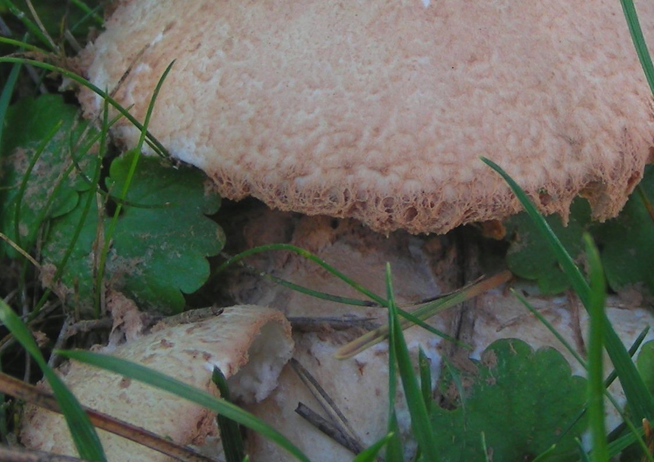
how long is the grass blade @ x=423, y=314 actually, not in the image
Round it. Spell it out.
Four centimetres

In this picture, how far from the camera is the thin brown stick @ x=328, y=428? Round it. Spell it out.
Twenty-two centimetres

How far does the camera sit from the grass blade @ x=423, y=314? Round it. Spell it out.
Twenty-three centimetres

